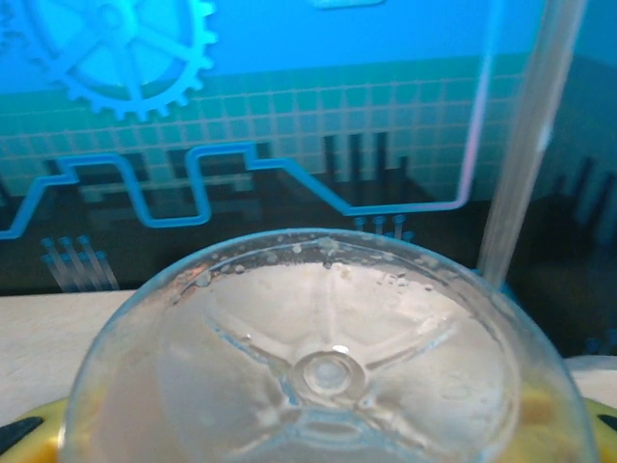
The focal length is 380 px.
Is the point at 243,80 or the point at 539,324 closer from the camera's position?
the point at 243,80

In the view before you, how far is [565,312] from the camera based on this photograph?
551mm

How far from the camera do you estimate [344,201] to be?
68.4 cm

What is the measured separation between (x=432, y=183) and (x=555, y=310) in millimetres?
277

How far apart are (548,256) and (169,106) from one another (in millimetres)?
639

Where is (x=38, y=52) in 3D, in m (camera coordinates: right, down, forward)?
(-0.397, -0.267, 0.546)

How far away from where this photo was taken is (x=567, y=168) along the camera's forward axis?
1.721 feet

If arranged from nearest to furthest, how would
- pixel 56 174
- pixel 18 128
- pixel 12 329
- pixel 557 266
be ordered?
pixel 557 266
pixel 18 128
pixel 56 174
pixel 12 329

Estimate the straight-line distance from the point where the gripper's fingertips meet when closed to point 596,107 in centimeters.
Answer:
54.3

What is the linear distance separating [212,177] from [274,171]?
0.356 feet

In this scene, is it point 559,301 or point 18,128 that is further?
point 18,128

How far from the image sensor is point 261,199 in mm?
681

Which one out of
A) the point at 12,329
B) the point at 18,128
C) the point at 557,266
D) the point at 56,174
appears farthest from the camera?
the point at 12,329

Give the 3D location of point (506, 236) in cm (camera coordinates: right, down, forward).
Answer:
(35.9, 0.3, 68.6)

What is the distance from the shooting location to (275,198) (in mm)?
680

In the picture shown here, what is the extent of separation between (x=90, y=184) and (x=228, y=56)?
0.34 metres

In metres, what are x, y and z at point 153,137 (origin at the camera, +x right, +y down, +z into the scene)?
(-0.256, -0.161, 0.617)

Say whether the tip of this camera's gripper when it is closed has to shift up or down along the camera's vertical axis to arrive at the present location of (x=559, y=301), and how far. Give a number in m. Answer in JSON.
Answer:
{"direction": "down", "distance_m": 0.065}

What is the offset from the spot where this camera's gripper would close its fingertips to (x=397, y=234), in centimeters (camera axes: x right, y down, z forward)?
(16.7, -3.6, 63.2)

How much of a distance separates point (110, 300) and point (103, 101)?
396mm

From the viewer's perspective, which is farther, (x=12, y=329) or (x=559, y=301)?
(x=12, y=329)

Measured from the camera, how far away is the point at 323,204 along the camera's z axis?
0.69m

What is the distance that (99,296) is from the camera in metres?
0.78

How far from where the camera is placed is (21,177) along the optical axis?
0.66 metres

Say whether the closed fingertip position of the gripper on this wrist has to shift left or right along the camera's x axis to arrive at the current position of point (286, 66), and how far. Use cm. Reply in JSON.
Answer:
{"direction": "left", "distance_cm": 3.6}

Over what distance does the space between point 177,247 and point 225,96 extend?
31.3 cm

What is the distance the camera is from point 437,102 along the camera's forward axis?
1.911 feet
